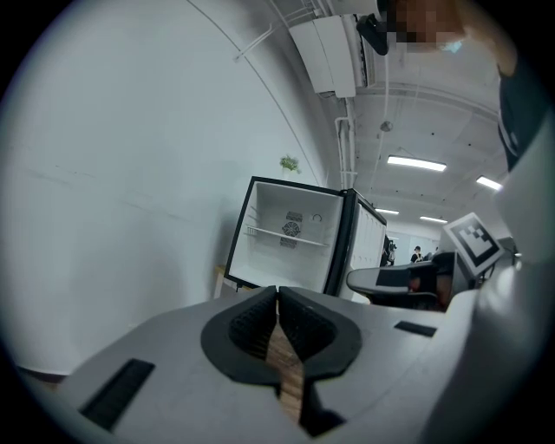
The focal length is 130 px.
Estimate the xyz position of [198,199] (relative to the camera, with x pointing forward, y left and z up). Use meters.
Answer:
(0.589, 0.397, 0.108)

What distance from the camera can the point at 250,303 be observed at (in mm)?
77

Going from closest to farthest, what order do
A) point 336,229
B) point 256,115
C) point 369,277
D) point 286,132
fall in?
point 369,277, point 336,229, point 256,115, point 286,132

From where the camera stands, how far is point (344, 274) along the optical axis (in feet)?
1.352

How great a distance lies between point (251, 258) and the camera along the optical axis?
704 mm

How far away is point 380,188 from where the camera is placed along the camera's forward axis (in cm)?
365.8

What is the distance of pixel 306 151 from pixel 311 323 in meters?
1.905

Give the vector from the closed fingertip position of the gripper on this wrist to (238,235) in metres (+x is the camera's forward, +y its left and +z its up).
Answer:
(0.422, 0.171, -0.004)

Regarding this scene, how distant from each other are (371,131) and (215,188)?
3005 mm

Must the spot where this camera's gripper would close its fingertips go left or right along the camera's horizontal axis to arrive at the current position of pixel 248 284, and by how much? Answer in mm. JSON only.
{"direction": "left", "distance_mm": 127}

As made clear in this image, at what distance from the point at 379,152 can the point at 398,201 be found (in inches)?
109.85

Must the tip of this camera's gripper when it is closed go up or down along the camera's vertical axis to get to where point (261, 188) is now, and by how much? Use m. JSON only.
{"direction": "up", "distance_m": 0.209}

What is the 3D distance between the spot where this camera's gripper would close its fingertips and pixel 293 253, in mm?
599

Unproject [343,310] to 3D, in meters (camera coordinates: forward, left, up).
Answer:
(0.063, -0.038, -0.052)

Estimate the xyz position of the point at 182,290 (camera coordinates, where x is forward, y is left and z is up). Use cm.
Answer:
(55.4, 50.3, -36.2)

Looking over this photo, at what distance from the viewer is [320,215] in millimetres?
696

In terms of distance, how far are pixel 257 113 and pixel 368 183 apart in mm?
4286

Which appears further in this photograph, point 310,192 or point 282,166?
point 282,166

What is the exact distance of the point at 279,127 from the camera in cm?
105.8

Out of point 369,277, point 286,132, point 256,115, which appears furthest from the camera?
point 286,132

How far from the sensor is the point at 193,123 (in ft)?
1.547

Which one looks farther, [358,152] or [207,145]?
[358,152]

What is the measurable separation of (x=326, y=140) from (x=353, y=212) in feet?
8.829

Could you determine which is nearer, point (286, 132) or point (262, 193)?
point (262, 193)

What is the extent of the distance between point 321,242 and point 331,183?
3029mm

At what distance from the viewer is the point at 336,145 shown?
2577mm

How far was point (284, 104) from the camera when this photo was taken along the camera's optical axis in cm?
103.1
